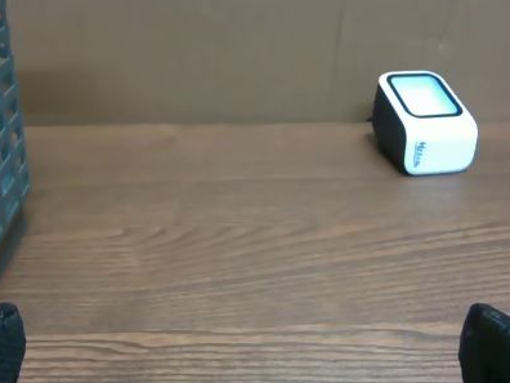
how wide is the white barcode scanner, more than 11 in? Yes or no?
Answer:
No.
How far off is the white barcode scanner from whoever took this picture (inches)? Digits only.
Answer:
18.1
